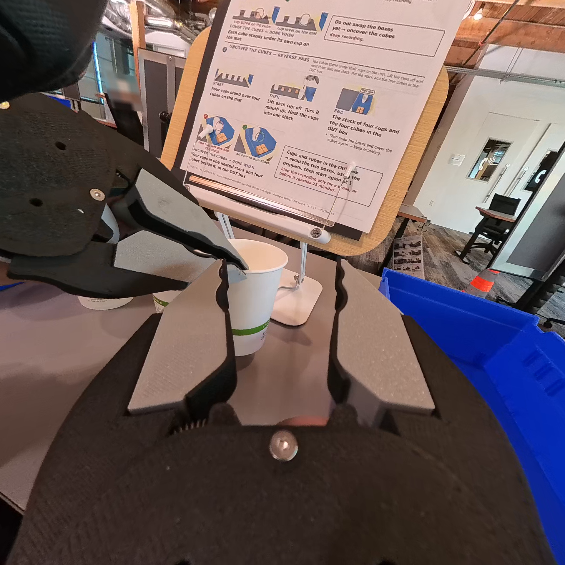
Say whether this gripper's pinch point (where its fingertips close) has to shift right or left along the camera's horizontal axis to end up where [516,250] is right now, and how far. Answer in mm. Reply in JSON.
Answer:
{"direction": "right", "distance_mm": 522}

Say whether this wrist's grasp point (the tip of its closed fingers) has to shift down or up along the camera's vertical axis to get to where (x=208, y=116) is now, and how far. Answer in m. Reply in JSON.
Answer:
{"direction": "up", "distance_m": 0.216}

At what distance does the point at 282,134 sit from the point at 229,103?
0.296 ft

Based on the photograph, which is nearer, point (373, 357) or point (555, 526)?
point (373, 357)

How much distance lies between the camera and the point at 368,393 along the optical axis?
0.209 ft

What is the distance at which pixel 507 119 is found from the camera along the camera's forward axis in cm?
486.6

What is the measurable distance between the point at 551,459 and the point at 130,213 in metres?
0.440

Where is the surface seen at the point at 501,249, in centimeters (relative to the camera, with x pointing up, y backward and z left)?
(7.4, -53.5, -49.4)

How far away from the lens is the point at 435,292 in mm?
353

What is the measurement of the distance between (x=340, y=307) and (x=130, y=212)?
13.3cm

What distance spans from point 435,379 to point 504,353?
0.401 meters

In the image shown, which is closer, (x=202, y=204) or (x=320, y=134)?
(x=320, y=134)

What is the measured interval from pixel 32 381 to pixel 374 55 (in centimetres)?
48.5

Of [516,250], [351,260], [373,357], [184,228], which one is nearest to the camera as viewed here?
[373,357]

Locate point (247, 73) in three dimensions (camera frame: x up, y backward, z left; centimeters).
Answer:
(27.3, -31.0, 4.6)

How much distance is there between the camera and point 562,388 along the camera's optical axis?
0.259m

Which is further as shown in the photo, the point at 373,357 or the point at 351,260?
the point at 351,260

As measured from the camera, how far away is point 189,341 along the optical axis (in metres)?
0.079

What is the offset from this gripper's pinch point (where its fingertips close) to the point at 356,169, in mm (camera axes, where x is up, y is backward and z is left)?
(118, -128, -88)

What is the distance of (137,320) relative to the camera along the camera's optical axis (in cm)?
30.5

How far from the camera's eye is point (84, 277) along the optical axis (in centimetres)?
10.7

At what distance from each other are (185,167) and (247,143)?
0.326 ft

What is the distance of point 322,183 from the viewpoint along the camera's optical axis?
0.292m

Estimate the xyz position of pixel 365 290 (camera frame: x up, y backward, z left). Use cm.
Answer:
(-0.3, -10.4, -3.6)

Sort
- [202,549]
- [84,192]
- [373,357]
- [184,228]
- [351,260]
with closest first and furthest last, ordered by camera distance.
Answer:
[202,549] → [373,357] → [84,192] → [184,228] → [351,260]

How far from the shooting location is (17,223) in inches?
3.57

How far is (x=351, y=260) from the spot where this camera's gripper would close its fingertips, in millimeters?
2752
